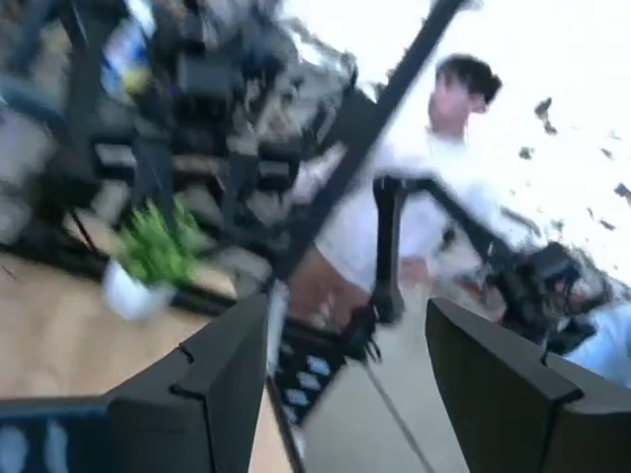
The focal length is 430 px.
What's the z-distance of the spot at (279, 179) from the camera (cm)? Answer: About 44.6 cm.
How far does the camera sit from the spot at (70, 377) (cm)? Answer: Maybe 45.9 cm.
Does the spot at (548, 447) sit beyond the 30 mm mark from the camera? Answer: Yes.
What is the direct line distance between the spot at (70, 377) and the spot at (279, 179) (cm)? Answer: Roughly 31.5 cm in a straight line.
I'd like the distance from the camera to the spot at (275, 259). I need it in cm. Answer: About 68.7 cm.
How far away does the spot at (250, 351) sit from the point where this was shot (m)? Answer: Somewhere near 0.082 m.
